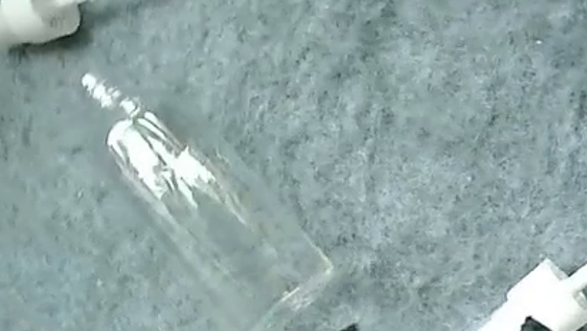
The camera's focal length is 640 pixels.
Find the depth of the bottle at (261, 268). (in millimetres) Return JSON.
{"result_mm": 240}
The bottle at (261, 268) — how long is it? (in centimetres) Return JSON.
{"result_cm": 10.5}
